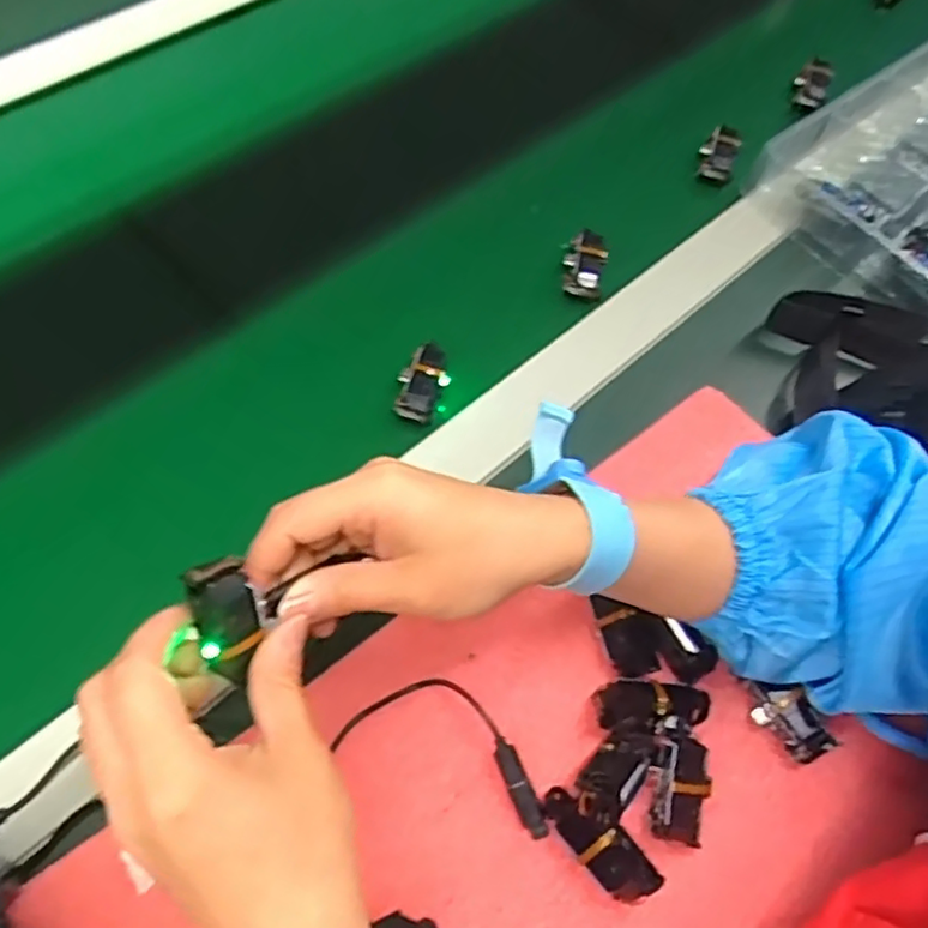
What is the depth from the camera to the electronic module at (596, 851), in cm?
33.6
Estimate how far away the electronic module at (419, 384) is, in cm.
46.2
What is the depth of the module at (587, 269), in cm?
53.0
